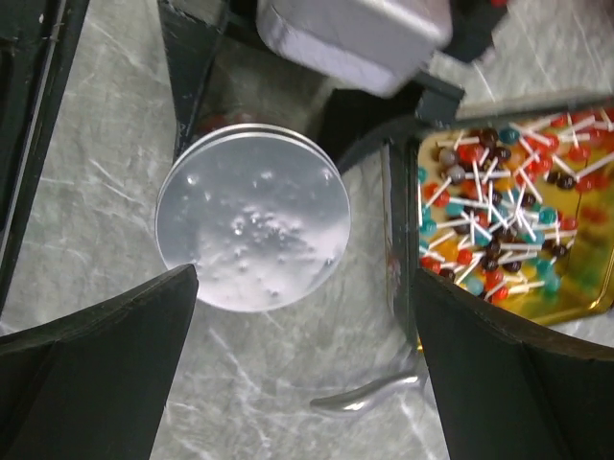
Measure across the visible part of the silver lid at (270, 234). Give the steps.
Real size ≈ 8.3 cm
Edges: (186, 150), (320, 284)
Size in pixels = √((320 - 186)² + (284 - 150)²) = 190 px
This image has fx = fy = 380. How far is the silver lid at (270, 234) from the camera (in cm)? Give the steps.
Distance from the camera = focal length · real size / size in pixels = 380 · 8.3 / 190 = 16.6 cm
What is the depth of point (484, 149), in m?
0.270
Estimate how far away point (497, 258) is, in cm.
30.9
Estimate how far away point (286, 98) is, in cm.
24.0
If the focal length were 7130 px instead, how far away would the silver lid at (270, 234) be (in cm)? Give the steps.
Distance from the camera = focal length · real size / size in pixels = 7130 · 8.3 / 190 = 311.5 cm
